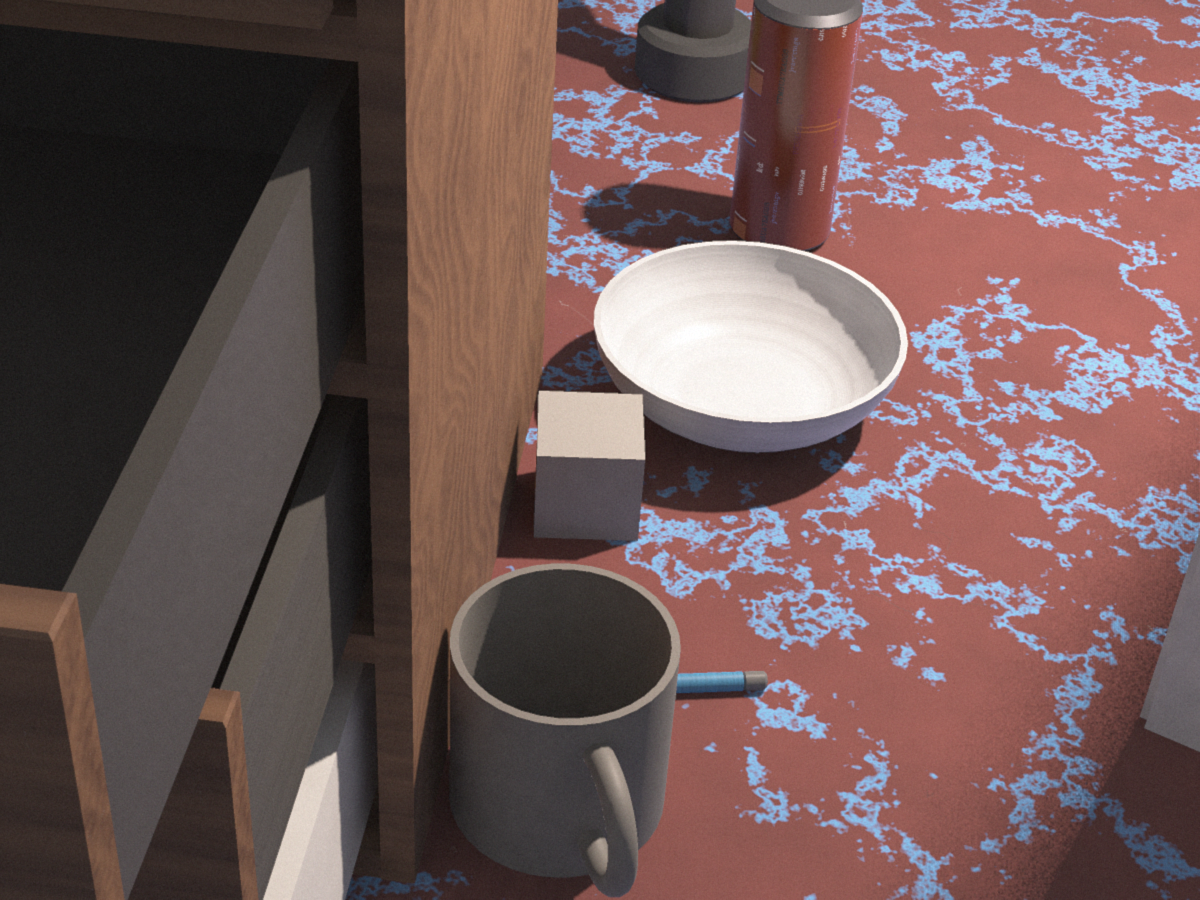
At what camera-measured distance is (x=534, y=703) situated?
73.5 centimetres

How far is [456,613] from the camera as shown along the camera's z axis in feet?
2.31

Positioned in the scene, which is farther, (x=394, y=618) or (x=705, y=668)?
(x=705, y=668)

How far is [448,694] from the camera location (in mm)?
709

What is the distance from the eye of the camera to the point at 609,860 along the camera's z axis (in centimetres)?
63.1

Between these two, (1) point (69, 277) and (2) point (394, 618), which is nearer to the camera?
(1) point (69, 277)

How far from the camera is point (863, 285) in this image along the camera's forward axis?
91.3 centimetres

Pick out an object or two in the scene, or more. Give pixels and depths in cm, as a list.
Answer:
- can [794,120]: 95.3 cm
- bowl [749,344]: 93.4 cm

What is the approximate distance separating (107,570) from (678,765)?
1.300 ft

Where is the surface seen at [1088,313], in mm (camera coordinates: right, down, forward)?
(245, -68, 979)

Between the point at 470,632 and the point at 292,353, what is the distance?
22.1 cm

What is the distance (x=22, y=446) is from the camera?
501 mm

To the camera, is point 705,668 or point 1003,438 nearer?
point 705,668

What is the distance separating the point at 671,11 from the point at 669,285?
0.25 meters

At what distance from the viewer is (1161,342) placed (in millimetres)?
962

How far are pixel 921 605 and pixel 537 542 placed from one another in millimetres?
162

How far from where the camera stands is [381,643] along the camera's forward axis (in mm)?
607

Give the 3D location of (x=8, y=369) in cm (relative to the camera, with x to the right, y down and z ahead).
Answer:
(-15.9, -2.2, 52.6)
